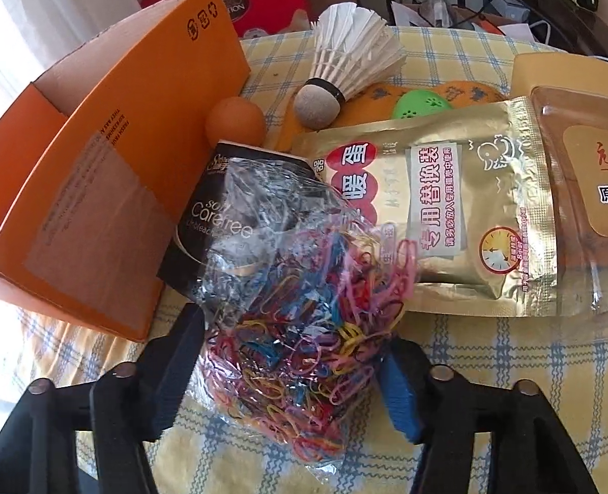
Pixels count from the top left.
### Compute the depth of the spot at x=416, y=84 in camera coordinates.
195 mm.

### Compute the depth of the spot at x=502, y=439 in camera coordinates.
55 mm.

### Compute the depth of the spot at x=134, y=174 in camera coordinates.
125 mm.

### Compute the depth of the spot at x=285, y=100 in camera coordinates.
213 mm.

### Compute the depth of the spot at x=338, y=177 in camera coordinates.
136 mm.

